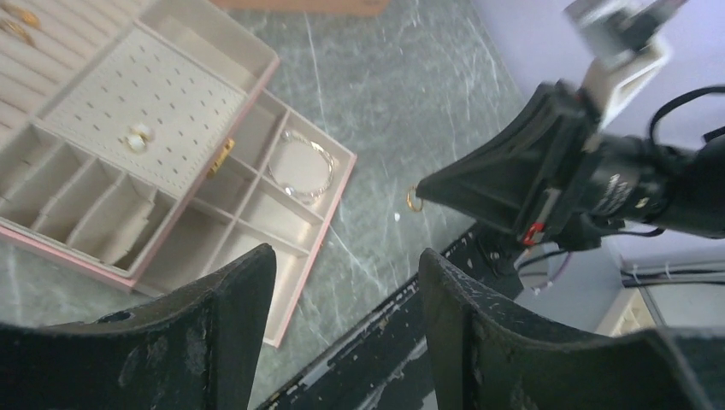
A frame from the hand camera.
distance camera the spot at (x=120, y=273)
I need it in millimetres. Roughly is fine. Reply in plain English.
Roughly 228 mm.
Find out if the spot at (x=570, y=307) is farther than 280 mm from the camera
Yes.
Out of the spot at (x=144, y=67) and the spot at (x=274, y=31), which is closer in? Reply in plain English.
The spot at (x=144, y=67) is closest.
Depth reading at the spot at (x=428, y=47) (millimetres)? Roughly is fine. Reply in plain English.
It's 597 mm away.
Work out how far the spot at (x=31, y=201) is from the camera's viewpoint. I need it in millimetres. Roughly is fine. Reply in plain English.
It's about 224 mm away.
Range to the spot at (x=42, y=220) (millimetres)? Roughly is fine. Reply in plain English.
Around 219 mm.
